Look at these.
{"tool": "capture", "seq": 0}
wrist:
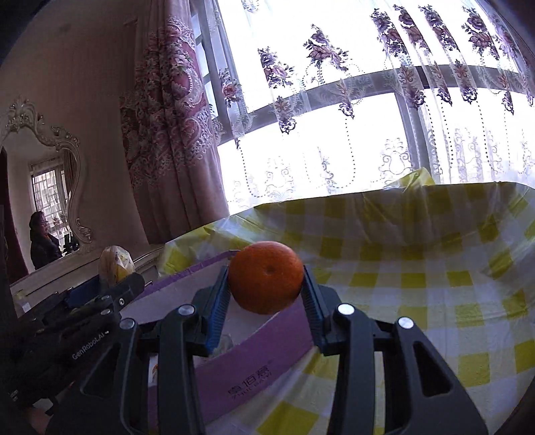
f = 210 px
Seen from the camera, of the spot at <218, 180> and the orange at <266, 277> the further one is the spot at <218, 180>.
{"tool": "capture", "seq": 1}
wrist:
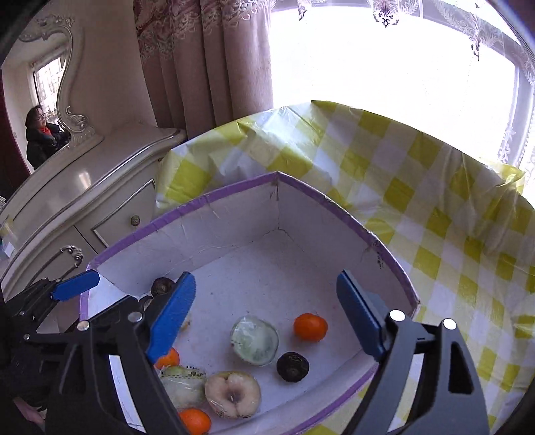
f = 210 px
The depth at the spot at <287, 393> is 18.4 cm.
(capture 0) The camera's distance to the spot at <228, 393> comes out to 17.9 cm.
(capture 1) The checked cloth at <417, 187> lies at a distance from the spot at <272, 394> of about 44.0 cm.
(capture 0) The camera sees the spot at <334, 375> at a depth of 21.2 cm.
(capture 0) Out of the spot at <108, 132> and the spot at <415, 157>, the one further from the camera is the spot at <108, 132>.
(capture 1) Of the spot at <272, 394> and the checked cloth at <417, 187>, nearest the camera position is the spot at <272, 394>.
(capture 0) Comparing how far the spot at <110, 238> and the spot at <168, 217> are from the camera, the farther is the spot at <110, 238>.
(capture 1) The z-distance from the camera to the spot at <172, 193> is 25.2 cm.
